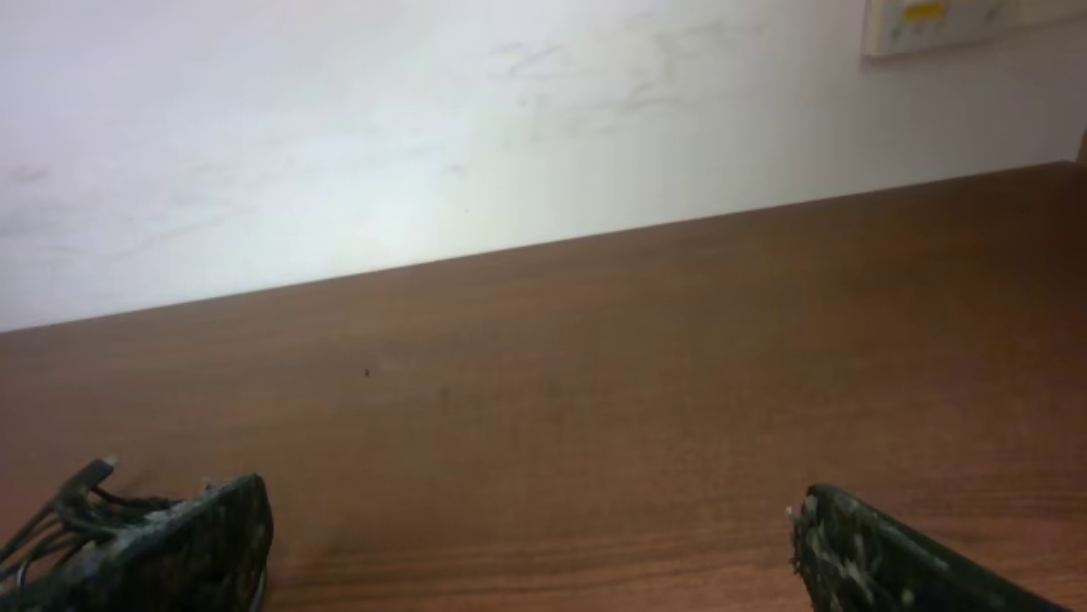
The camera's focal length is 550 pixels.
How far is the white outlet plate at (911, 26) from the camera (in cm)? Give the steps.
True size ≈ 13.7 cm
Opposite edges: (867, 28), (1011, 28)
Apparent size = 1011 - 867 = 144 px
Distance from the camera = focal length * true size / apparent size = 550 * 13.7 / 144 = 52.3 cm
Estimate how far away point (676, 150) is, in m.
0.58
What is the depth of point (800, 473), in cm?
30.0
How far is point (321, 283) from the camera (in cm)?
63.9
